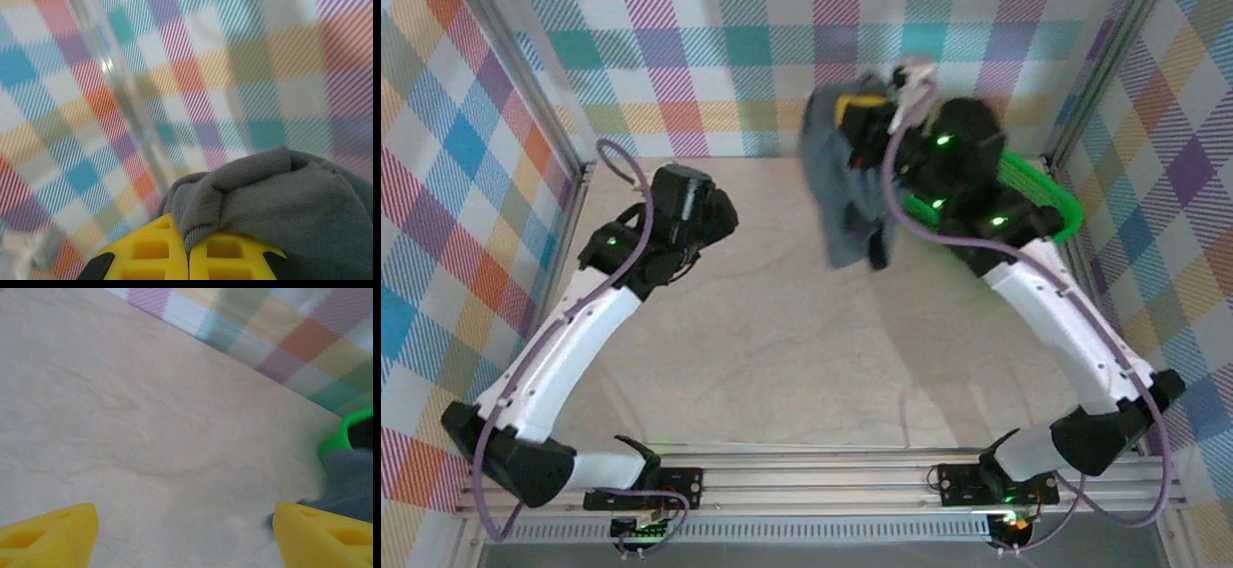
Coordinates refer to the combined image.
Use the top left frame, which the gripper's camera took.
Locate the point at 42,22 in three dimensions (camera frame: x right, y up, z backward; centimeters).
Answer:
(-38.7, 32.5, -62.2)

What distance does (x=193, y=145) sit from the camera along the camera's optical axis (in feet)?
2.374

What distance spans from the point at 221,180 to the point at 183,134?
2.152 ft

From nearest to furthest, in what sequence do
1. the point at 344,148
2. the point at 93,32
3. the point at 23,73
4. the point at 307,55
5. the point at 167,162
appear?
the point at 307,55
the point at 344,148
the point at 23,73
the point at 93,32
the point at 167,162

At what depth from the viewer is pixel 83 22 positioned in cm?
69.3

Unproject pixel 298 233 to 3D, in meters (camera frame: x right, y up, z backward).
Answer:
(0.031, -0.025, -0.061)

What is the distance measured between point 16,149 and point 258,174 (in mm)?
684

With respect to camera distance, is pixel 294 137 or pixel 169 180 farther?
pixel 169 180

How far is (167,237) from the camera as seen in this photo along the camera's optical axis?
0.071m

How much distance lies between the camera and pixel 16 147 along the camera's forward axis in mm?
584

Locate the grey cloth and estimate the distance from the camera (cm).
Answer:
[280, 197], 6.4 cm

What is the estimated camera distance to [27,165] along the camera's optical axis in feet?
1.971

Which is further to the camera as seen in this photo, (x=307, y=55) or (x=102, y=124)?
(x=102, y=124)

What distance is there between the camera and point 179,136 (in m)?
0.743

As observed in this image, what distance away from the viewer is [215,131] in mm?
634

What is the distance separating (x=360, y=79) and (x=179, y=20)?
0.380m

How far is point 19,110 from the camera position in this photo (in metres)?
0.586

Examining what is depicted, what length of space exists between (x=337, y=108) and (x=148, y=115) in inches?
21.48
